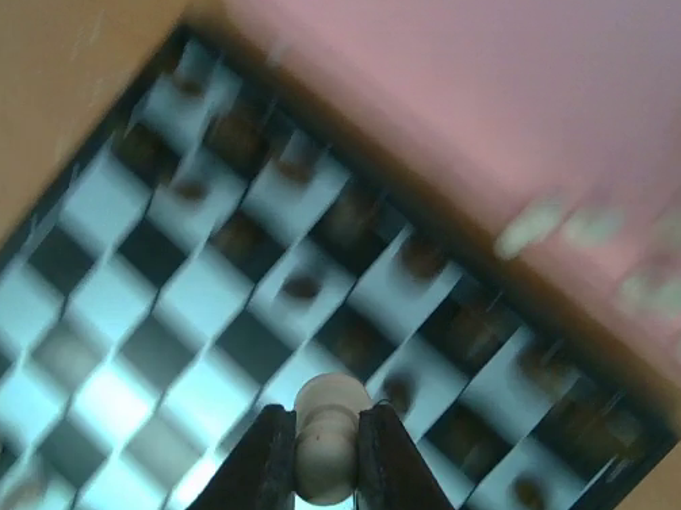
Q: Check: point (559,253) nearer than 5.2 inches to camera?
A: No.
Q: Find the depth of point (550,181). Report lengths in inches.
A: 9.3 inches.
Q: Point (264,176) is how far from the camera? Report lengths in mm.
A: 233 millimetres.
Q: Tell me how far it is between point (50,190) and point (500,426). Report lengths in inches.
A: 9.0 inches.
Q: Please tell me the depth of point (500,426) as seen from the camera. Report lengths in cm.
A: 22.4 centimetres.
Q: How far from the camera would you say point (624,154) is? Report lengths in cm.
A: 23.2 centimetres.
